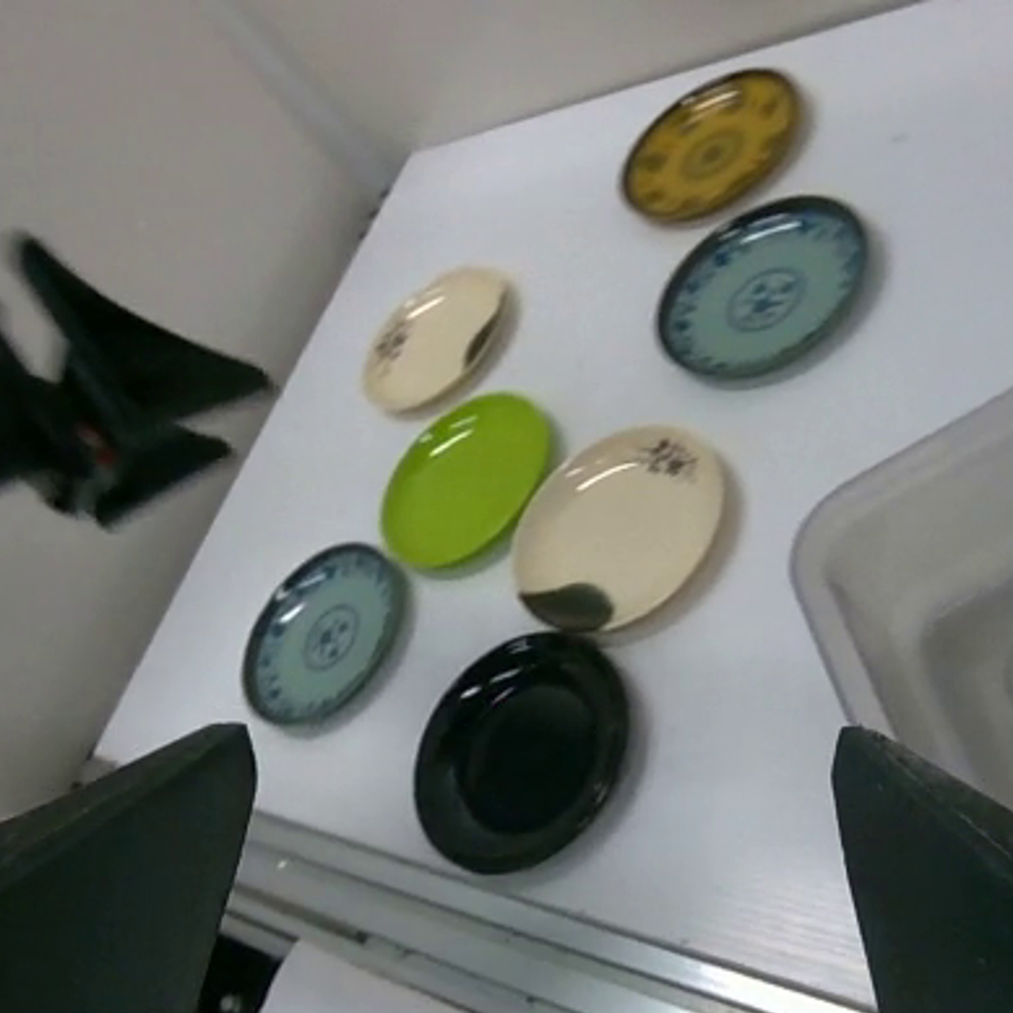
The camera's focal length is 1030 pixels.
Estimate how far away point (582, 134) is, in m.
0.919
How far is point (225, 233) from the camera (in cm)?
100.7
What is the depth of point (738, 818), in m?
0.519
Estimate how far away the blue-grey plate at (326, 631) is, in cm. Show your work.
True span ≈ 15.0 cm
Opposite edges: (264, 717), (382, 552)
Span in the image = √((382 - 264)² + (717 - 552)²) = 203 px
Depth = focal length × true span / span in the image = 1030 × 15.0 / 203 = 76.1 cm
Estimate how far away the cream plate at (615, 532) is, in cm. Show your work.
True span ≈ 15.1 cm
Opposite edges: (535, 612), (705, 443)
Span in the image = √((705 - 535)² + (612 - 443)²) = 240 px
Depth = focal length × true span / span in the image = 1030 × 15.1 / 240 = 64.8 cm
